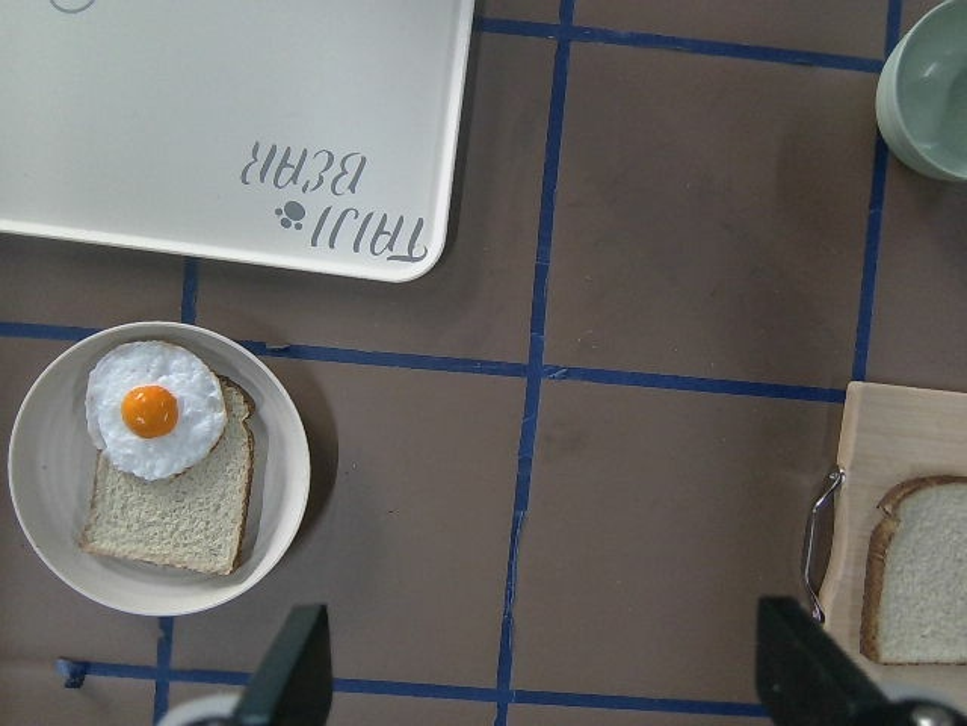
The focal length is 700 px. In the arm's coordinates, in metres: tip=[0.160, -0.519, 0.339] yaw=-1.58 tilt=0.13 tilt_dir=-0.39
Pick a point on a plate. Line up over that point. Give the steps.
Plate: at (52, 457)
Where the gripper would land: (483, 448)
Error right in the image ≈ -0.294 m
Error up in the image ≈ 0.003 m
Image right, in the arm's axes = (cos(yaw), sin(yaw)) = (cos(-1.58), sin(-1.58)) = (-0.009, -1.000)
Image up, in the arm's axes = (-sin(yaw), cos(yaw)) = (1.000, -0.009)
Move = error right · image right + error up · image up = -0.294 · (-0.009, -1.000) + 0.003 · (1.000, -0.009) = (0.006, 0.294) m
Goal = tip + move = (0.160, -0.519) + (0.006, 0.294) = (0.166, -0.225) m
Length of the move = √(0.006² + 0.294²) = 0.294 m
Already lined up (within 0.02 m)? 0.294 ≥ 0.02, so no
